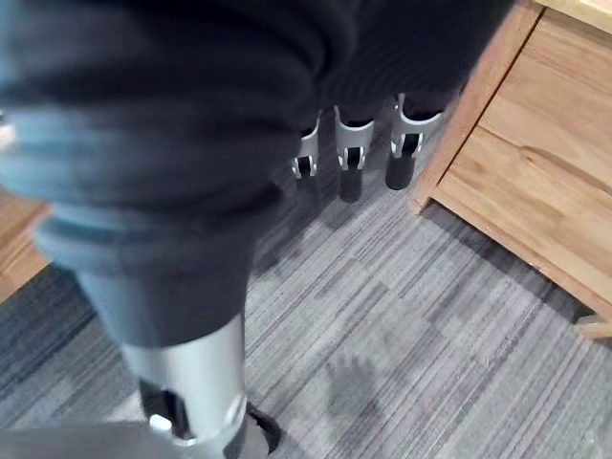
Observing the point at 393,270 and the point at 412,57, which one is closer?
the point at 412,57

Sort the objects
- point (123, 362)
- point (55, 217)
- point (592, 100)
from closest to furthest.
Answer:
point (55, 217), point (592, 100), point (123, 362)

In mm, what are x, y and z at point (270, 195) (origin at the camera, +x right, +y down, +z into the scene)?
(-5, -11, 69)

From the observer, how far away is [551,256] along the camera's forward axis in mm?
528

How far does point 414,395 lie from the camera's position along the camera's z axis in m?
0.569

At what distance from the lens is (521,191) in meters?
0.482

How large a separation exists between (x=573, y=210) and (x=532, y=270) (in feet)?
0.798

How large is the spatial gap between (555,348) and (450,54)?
0.737m

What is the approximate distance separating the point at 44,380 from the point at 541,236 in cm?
94.8

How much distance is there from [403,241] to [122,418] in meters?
0.655

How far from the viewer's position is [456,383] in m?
0.573

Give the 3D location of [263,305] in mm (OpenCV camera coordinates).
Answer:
(-60, 131, 641)

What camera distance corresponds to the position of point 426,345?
600 mm

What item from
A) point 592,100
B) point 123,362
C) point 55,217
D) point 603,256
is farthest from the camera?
point 123,362

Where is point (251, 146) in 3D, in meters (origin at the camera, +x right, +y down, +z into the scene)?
(-0.008, -0.019, 0.059)

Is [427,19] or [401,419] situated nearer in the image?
[427,19]

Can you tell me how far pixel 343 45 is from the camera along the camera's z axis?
2.37 inches

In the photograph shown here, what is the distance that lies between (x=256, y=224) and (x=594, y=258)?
0.629m

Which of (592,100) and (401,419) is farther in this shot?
(401,419)

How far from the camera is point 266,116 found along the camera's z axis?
0.191 ft

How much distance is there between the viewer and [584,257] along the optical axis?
0.482 metres

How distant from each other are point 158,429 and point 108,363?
59.2 cm

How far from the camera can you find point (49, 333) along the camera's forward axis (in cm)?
61.4
